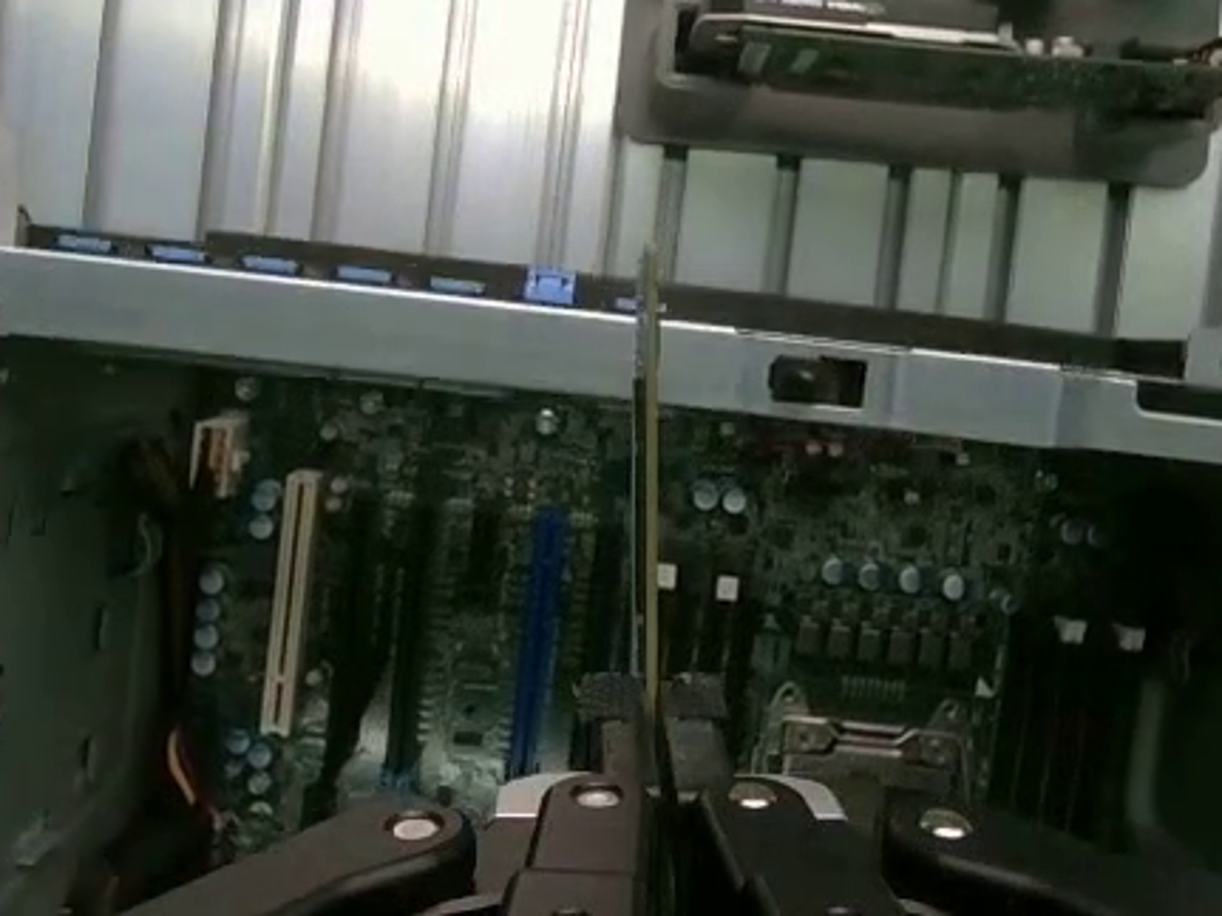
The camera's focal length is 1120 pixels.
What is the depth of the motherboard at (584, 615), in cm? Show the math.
Real size ≈ 31.9 cm
Edge pixels: (191, 615), (1138, 615)
Size in the image = 1138 - 191 = 947 px
Depth = focal length × real size / size in the image = 1120 × 31.9 / 947 = 37.7 cm
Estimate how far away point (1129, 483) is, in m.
0.382
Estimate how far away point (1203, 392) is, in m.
0.245
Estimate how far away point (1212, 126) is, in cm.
34.9
